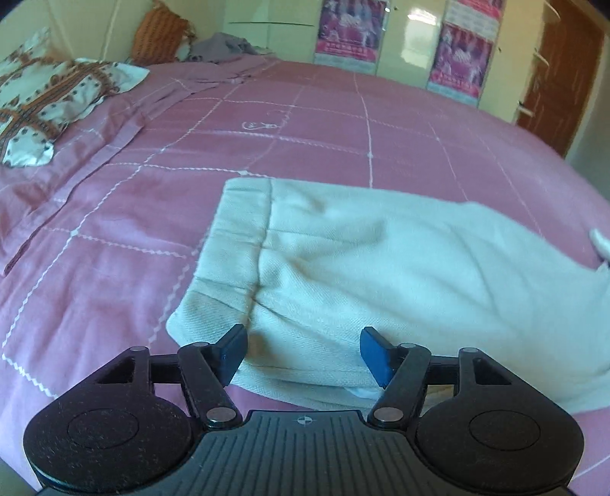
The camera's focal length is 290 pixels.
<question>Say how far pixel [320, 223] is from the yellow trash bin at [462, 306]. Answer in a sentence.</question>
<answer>I don't see any yellow trash bin in this image.</answer>
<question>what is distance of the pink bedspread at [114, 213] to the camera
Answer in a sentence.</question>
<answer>It's about 0.239 m away.</answer>
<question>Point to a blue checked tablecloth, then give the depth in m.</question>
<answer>There isn't a blue checked tablecloth in this view.</answer>
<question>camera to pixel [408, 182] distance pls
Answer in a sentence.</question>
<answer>It's 0.357 m away.</answer>
